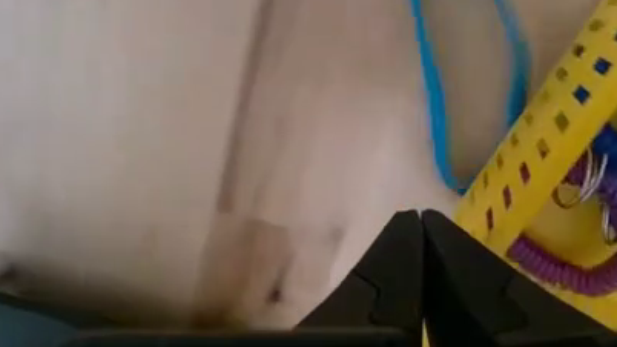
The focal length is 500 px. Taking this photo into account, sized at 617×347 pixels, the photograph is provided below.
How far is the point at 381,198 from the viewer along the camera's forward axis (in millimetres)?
165

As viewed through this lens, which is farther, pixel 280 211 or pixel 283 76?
pixel 280 211

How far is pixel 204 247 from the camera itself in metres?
0.19

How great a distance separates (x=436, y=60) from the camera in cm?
14.2

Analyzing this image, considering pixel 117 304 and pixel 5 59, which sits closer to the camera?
pixel 5 59

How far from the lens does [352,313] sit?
64 millimetres

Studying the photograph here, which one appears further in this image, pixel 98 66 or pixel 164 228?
pixel 164 228

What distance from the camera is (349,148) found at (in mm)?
160

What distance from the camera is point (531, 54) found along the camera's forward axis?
136 mm

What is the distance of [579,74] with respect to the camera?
0.350ft

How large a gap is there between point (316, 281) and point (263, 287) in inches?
0.81

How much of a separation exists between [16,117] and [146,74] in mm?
50

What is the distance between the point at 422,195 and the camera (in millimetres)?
162

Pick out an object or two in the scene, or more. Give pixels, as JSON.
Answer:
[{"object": "blue band", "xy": [462, 54]}]

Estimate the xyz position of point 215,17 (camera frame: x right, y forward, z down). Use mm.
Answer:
(-27, 149, -46)

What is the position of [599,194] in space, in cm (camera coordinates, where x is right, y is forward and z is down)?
(8.3, 13.2, 0.6)

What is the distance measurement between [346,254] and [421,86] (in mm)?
66

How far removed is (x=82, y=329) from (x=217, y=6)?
0.12m
